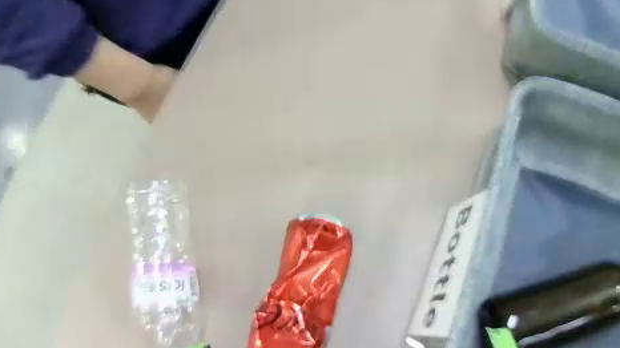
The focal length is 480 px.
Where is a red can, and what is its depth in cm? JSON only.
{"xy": [300, 300], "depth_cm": 34.4}
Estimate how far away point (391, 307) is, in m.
0.375
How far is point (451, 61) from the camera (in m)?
0.440
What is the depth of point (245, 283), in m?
0.403
